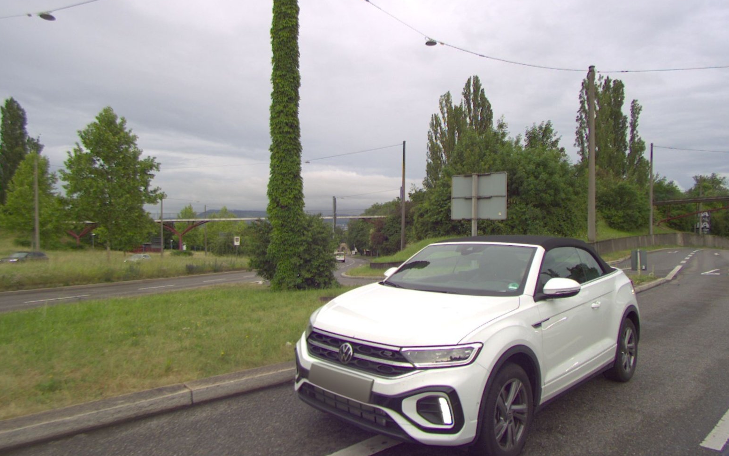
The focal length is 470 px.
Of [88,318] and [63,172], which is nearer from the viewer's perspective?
[88,318]

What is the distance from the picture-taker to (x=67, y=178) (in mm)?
30544

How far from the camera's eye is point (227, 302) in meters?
10.8

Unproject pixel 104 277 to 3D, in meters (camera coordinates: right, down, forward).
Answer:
(-14.09, 2.60, 24.60)

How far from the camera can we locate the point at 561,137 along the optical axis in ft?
131

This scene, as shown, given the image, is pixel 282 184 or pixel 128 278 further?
pixel 128 278

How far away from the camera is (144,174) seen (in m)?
29.9

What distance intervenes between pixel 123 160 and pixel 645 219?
51.8m

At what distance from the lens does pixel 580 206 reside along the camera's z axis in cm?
3606

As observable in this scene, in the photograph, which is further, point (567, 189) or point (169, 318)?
point (567, 189)

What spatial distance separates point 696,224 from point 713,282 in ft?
249

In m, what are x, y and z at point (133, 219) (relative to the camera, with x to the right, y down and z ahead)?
(-15.69, -0.55, 30.96)

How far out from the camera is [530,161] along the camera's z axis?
36214 millimetres

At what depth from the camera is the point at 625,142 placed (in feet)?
266

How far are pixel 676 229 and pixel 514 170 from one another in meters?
44.4

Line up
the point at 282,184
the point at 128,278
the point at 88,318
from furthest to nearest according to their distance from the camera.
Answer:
the point at 128,278 > the point at 282,184 > the point at 88,318

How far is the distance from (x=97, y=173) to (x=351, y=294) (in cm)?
3258

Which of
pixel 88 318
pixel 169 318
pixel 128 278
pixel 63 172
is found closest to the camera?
pixel 169 318

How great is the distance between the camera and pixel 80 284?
22.4 meters

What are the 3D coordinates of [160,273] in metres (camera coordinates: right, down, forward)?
(-13.33, 2.87, 29.77)

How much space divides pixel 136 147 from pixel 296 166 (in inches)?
894

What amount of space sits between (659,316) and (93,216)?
32.6 m

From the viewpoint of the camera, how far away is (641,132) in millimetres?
78307
